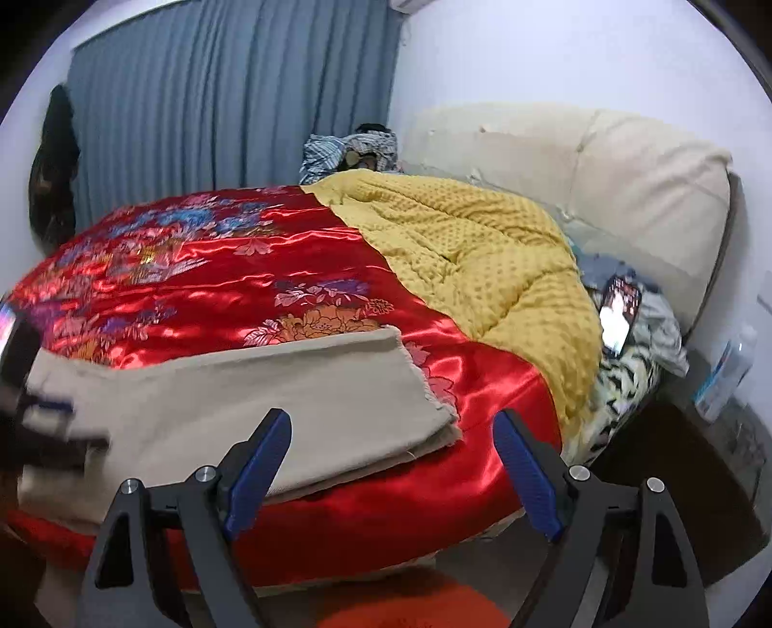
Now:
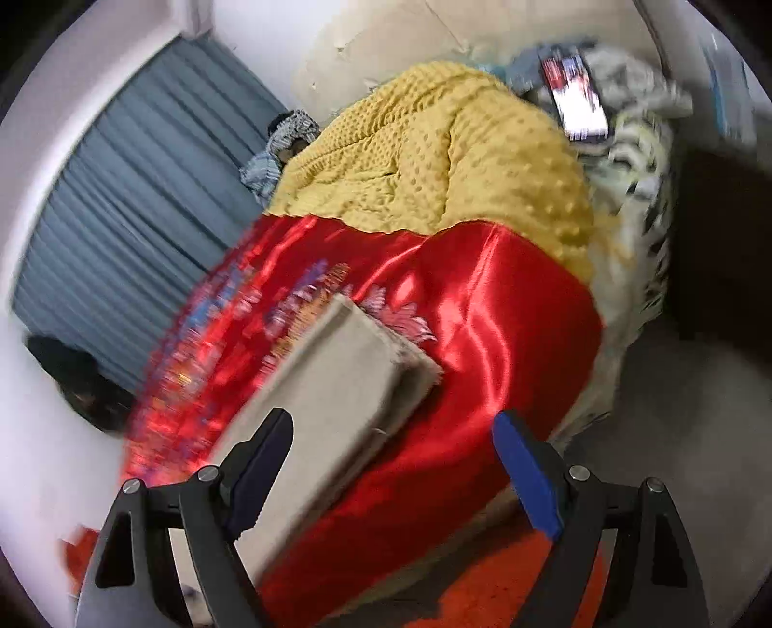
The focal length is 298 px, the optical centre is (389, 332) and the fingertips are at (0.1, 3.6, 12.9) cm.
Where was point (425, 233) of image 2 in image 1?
[466, 333]
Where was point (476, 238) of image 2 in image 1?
[522, 372]
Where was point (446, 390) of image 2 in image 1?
[453, 454]
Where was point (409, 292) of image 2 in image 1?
[450, 370]
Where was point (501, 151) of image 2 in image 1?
[565, 329]
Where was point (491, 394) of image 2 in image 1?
[484, 476]
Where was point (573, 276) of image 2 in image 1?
[560, 435]
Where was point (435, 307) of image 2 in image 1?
[470, 395]
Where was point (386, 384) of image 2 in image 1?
[435, 426]
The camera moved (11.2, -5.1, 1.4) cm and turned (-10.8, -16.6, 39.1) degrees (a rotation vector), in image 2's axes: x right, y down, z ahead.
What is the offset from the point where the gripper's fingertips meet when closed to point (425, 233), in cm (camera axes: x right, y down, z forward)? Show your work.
In image 1: (466, 333)
Lens distortion: small
Corrected for the turn = (466, 333) rotated by (10.8, 16.6, -39.1) degrees = (526, 188)
Shift in x = 526 − 425 = 101 px
Pixels from centre = 526 − 389 = 137 px
Depth = (focal length × move right − pixels from centre × move ahead) / shift = (298 × 11.2 − 137 × 1.4) / 101 = (3337.6 − 191.8) / 101 = 3145.8 / 101 = 31.1 cm
Right of the camera ≈ 3.9 cm
Down from the camera ≈ -10.8 cm
From the fingertips = (right, down, depth) − fingertips = (3.9, -10.8, 31.1) − (0.1, 3.6, 12.9) = (3.8, -14.4, 18.2) cm
Between the fingers? no
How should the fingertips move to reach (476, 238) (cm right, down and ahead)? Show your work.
In image 1: (522, 372)
Lens distortion: too large to triangulate
Depth ≈ 20.0 cm
Right of the camera ≈ 6.2 cm
Down from the camera ≈ -6.7 cm
From the fingertips = (right, down, depth) − fingertips = (6.2, -6.7, 20.0) − (0.1, 3.6, 12.9) = (6.1, -10.3, 7.1) cm
Between the fingers? no
